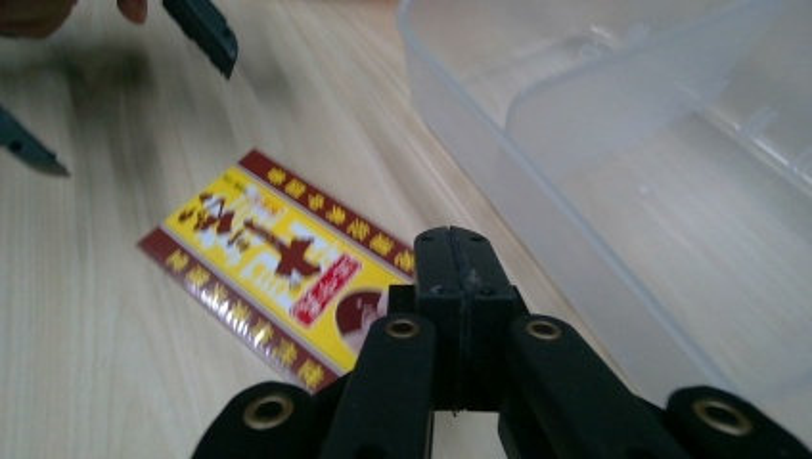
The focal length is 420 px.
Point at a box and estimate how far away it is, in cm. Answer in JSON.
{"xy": [278, 278], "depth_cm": 14.1}
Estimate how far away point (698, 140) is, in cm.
19.9
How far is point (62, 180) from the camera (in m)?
0.201
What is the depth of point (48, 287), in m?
0.170
